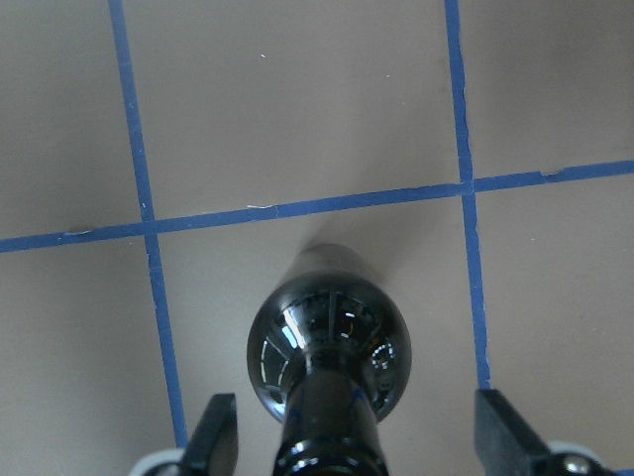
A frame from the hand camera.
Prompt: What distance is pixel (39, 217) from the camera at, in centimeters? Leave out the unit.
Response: 35.2

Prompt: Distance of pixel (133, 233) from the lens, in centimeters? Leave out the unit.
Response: 35.1

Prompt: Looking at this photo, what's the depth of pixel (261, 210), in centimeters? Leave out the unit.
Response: 34.7

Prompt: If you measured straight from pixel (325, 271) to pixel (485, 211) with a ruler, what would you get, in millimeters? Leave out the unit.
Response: 187

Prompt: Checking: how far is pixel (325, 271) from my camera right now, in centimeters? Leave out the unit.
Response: 20.3

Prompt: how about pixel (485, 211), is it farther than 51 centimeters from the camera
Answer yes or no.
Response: no

